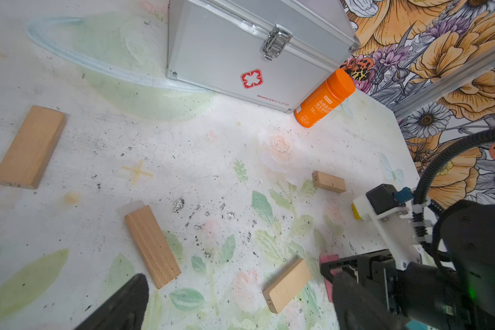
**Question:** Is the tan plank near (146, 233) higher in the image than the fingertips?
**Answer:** Yep.

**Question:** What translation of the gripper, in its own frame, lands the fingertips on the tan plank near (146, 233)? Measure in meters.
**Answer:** Shift 0.095m to the left, 0.056m down and 0.096m forward.

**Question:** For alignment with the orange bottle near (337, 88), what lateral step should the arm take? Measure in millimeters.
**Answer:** Maybe 172mm to the right.

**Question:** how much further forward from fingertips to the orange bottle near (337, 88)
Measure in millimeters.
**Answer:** Approximately 313mm.

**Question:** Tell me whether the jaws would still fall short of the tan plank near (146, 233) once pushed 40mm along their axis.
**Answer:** yep

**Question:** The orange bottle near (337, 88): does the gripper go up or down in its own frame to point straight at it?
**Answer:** It's up.

